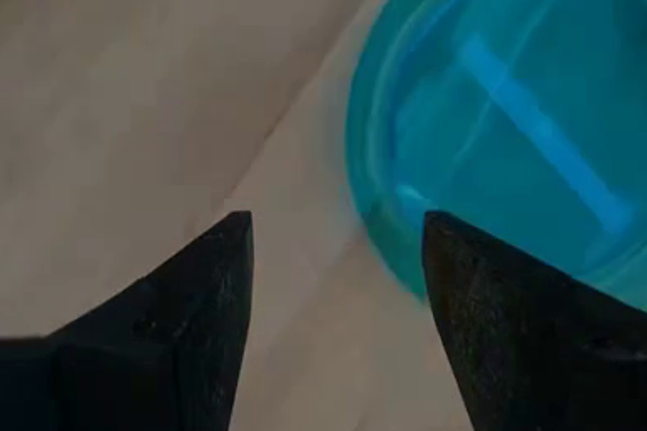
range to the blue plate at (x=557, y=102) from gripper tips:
13.7 cm.
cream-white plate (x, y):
Cream-white plate not visible.
